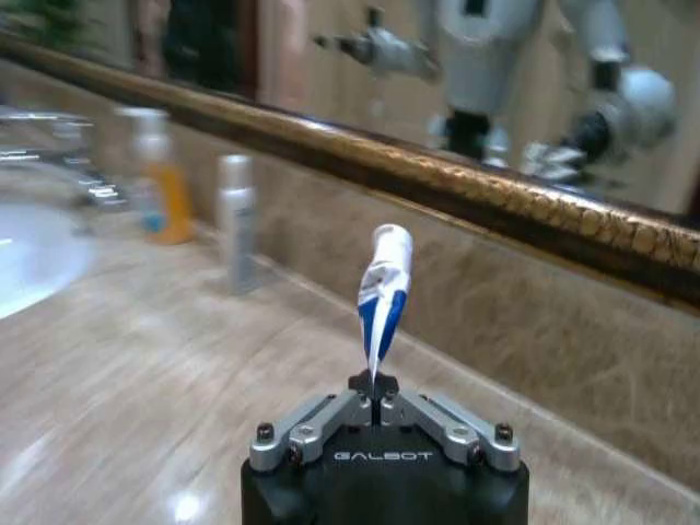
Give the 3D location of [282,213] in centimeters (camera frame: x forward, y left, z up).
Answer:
(52.0, 10.2, 6.2)

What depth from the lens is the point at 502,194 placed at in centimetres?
33.3

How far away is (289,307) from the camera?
482 mm

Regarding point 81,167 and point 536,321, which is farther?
point 81,167

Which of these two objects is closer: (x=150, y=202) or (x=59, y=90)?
(x=150, y=202)

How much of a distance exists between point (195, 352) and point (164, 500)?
14.3cm

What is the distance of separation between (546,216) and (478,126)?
88.4 cm

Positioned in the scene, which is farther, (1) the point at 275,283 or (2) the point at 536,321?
(1) the point at 275,283

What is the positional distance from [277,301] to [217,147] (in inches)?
8.81

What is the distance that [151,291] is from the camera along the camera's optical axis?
48.4 cm

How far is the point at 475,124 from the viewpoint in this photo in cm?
112.1

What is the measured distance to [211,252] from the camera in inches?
22.72

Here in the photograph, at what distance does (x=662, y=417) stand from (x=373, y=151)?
0.331 meters

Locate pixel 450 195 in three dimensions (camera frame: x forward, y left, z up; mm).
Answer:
(364, -100, 57)

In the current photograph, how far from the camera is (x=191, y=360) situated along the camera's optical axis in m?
0.393

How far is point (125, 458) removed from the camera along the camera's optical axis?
0.300 meters

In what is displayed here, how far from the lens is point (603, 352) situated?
0.327 m

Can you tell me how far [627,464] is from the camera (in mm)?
333

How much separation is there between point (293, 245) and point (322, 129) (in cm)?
14.2

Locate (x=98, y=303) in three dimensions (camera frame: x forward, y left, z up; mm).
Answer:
(455, 326, -32)

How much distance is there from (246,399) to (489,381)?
0.867ft

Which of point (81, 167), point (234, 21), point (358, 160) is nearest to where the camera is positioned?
point (358, 160)

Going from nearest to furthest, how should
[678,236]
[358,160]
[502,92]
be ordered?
[678,236] < [358,160] < [502,92]
